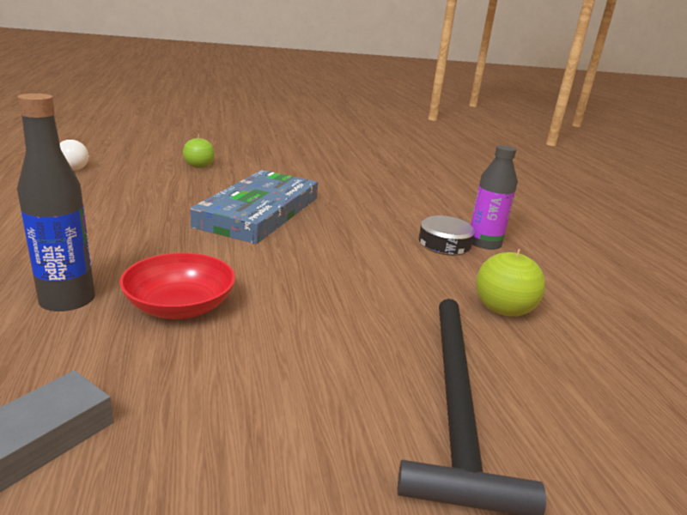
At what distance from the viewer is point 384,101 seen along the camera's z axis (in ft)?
6.421

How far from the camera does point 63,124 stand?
1293 mm

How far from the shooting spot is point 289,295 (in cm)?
68.4

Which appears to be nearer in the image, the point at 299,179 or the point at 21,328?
the point at 21,328

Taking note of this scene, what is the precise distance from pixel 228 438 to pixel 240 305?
21.3cm

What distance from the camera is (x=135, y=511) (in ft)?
1.288

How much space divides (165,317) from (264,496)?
0.249 metres

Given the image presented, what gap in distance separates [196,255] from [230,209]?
0.549ft

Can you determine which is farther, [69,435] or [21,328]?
[21,328]

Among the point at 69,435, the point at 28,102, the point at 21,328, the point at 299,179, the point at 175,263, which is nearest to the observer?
the point at 69,435

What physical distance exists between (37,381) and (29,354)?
4.6 cm

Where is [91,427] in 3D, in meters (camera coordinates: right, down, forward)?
(-0.209, 0.141, 0.447)

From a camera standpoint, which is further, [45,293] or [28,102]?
[45,293]

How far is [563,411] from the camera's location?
1.752ft

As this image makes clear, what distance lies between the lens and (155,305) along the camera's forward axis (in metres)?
0.570

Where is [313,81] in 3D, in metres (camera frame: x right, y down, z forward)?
(-0.126, -0.729, 2.228)

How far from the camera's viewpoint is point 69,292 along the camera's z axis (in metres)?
0.601

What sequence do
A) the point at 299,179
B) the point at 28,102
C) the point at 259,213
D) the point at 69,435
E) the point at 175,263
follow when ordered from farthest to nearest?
the point at 299,179
the point at 259,213
the point at 175,263
the point at 28,102
the point at 69,435

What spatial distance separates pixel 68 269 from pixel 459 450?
1.465 ft

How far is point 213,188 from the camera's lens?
3.287 ft

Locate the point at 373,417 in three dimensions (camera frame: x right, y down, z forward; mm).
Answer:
(28, 149, 502)

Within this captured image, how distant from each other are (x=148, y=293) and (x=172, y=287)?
1.20 inches

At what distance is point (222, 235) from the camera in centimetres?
82.2
